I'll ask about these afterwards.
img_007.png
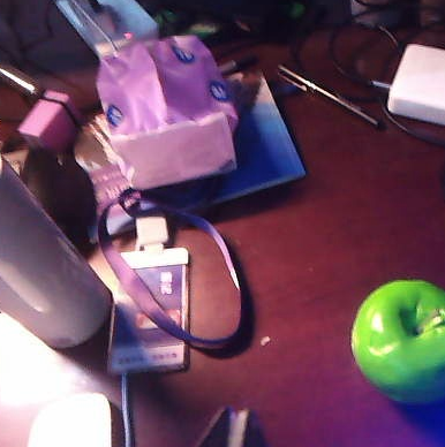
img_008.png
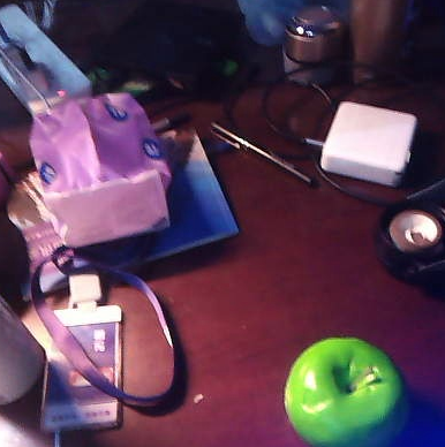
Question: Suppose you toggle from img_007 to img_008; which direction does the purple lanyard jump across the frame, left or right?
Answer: left

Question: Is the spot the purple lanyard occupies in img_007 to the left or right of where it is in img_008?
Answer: right

